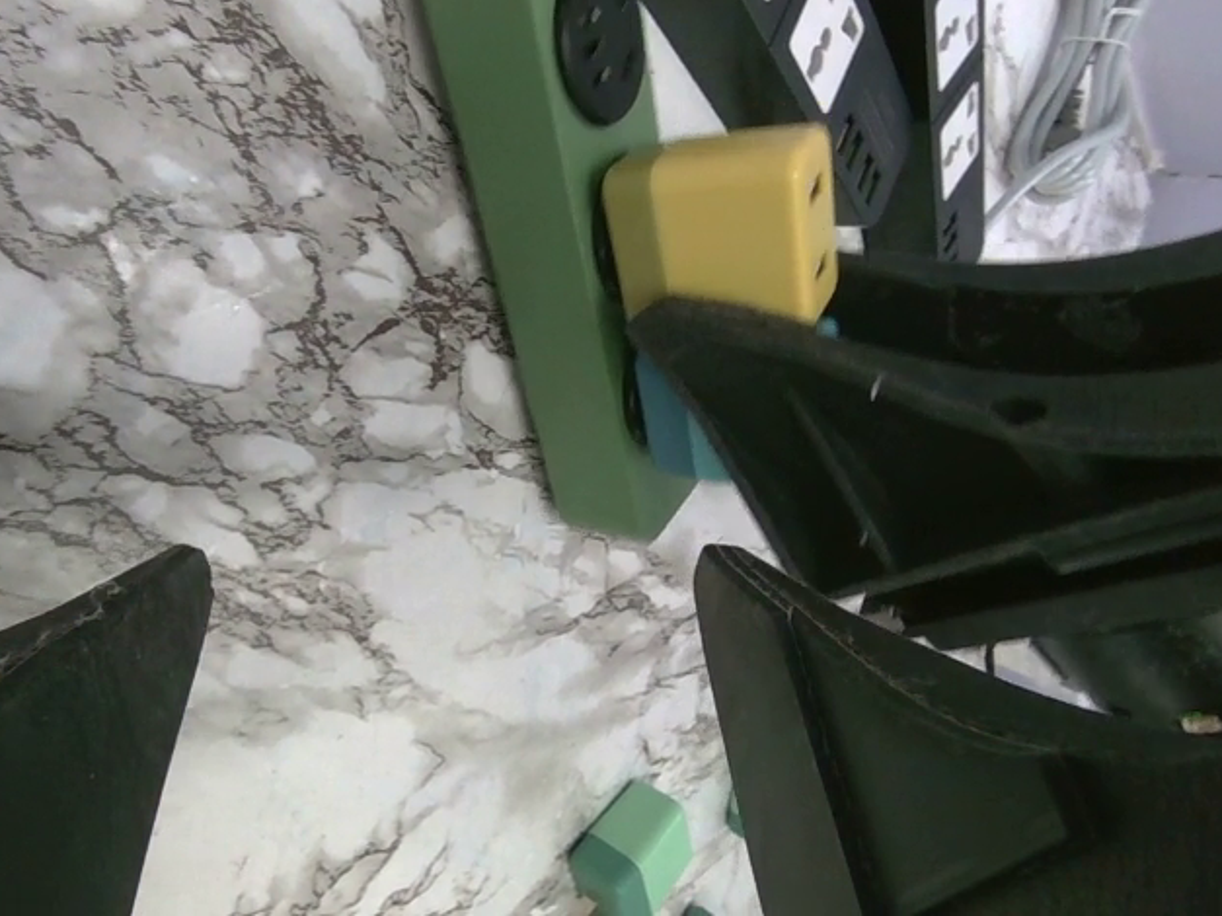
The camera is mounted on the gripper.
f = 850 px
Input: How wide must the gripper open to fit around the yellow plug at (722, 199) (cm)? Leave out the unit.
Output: 4.8
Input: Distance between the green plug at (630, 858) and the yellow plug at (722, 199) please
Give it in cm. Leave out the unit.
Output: 25.2
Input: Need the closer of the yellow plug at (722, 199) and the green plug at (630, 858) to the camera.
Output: yellow plug
